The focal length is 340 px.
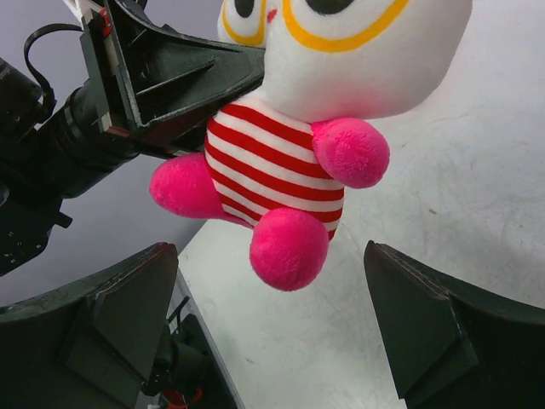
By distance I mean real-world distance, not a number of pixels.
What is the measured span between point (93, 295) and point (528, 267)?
37.4 cm

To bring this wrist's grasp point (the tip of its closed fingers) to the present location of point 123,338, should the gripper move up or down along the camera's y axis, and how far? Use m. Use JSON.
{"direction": "down", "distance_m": 0.021}

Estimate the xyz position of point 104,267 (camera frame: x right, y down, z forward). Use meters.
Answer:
(-0.338, 0.129, 0.676)

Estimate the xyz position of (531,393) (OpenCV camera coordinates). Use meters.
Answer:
(0.046, 0.034, 0.059)

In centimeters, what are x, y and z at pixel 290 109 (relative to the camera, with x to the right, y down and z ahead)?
(0.9, -4.2, 15.0)

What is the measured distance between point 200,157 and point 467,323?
0.16m

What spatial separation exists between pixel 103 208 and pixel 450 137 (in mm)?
594

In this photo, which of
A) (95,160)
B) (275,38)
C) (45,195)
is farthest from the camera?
(45,195)

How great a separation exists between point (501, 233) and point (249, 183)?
12.22 inches

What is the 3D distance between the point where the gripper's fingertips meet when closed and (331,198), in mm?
42

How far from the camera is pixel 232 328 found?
514 millimetres

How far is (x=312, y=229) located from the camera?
15.5cm

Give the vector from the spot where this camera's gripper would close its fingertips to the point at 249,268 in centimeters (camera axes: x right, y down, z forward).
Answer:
(-3.3, 9.0, 41.0)

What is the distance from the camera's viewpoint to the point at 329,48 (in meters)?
0.13

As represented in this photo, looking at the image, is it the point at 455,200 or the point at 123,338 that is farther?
the point at 455,200

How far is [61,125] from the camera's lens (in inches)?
8.94

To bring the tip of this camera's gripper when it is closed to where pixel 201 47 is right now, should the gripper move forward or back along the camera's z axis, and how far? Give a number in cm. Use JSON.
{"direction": "forward", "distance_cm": 3.7}

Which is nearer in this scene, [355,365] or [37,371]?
[37,371]

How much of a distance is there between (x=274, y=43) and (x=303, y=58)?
18 mm

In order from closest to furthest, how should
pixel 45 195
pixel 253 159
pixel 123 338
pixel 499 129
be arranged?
pixel 123 338, pixel 253 159, pixel 45 195, pixel 499 129

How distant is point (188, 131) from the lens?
0.21 metres

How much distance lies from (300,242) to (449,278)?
0.212 ft

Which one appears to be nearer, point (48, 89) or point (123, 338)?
point (123, 338)

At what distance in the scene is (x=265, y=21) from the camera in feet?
0.51

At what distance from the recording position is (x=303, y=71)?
13.5 cm

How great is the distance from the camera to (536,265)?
1.027 feet

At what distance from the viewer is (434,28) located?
121 mm
